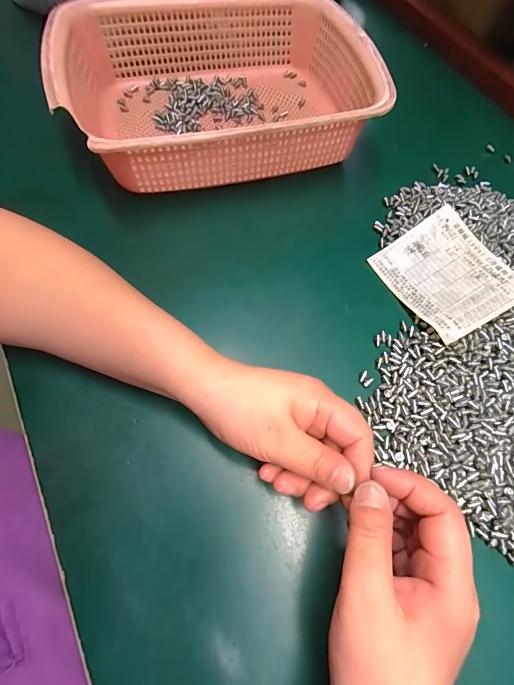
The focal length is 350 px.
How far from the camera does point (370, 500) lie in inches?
6.99

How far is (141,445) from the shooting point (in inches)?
10.06

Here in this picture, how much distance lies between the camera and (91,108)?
38.1 cm

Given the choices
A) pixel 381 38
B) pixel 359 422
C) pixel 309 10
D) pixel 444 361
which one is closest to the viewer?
pixel 359 422

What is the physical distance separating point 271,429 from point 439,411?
0.141m

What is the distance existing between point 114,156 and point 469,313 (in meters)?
0.320

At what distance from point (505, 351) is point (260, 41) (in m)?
0.435

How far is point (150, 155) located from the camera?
0.295 m

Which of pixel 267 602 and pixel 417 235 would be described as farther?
pixel 417 235

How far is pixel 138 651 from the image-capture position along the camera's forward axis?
208mm

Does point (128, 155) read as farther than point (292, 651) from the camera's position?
Yes

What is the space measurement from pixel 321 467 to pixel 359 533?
3.7 cm

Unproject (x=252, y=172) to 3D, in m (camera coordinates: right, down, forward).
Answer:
(-0.003, -0.166, 0.340)

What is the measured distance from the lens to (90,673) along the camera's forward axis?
0.669 feet

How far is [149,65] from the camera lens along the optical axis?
1.353ft

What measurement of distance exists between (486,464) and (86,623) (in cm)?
27.5

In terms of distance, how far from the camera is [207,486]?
247mm

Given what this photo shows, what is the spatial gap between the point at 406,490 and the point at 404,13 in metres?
0.617

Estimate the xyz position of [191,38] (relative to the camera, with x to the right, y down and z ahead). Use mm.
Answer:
(-72, -342, 394)

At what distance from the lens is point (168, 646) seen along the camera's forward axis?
20.9 centimetres

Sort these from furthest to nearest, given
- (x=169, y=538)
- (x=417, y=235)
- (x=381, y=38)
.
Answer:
(x=381, y=38) → (x=417, y=235) → (x=169, y=538)

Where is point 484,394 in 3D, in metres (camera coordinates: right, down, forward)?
(0.180, 0.041, 0.263)
